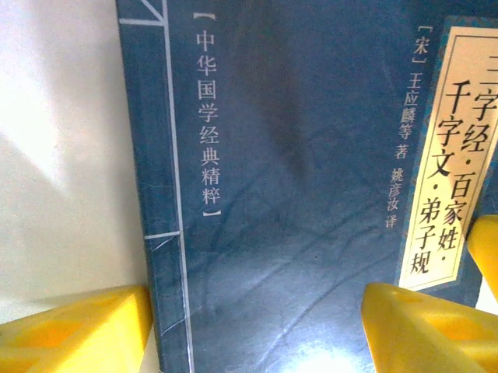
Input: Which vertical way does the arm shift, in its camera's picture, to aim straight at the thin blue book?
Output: up
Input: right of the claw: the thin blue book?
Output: Yes.
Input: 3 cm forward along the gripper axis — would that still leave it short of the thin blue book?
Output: No.
